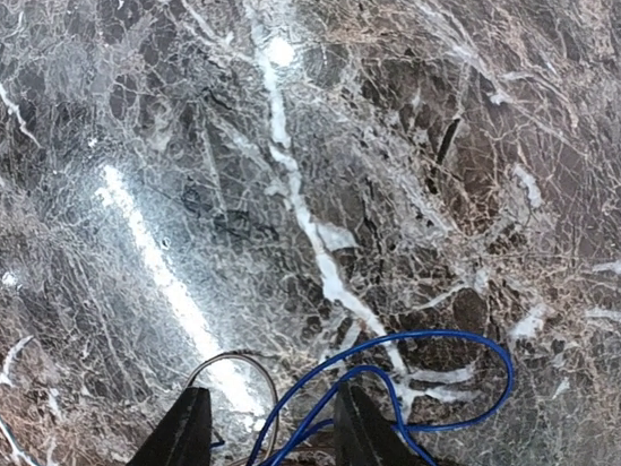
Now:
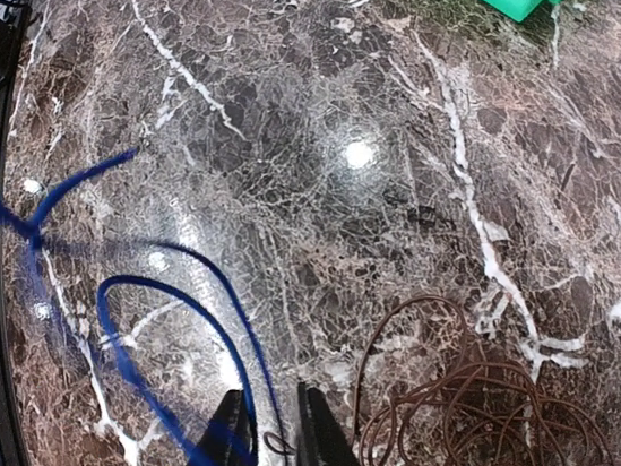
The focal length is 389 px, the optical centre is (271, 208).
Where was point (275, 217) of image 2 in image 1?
[79, 241]
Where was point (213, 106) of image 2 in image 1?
[10, 109]
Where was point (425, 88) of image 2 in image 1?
[229, 34]
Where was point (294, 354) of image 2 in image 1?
[131, 392]
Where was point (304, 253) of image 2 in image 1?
[113, 282]
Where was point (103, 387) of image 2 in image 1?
[3, 422]
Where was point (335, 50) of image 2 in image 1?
[120, 4]
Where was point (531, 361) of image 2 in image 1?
[398, 398]
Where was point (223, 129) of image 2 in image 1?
[20, 137]
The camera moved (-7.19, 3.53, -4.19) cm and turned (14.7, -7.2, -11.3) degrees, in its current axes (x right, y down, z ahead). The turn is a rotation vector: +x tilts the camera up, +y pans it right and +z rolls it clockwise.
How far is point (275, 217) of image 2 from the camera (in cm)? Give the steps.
Match in image 1: (79, 241)
Lens distortion: too large to triangulate
Estimated depth ≈ 20.1 cm
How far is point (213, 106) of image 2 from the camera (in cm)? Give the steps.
Match in image 1: (10, 109)
Lens distortion: too large to triangulate
Estimated depth ≈ 24.2 cm
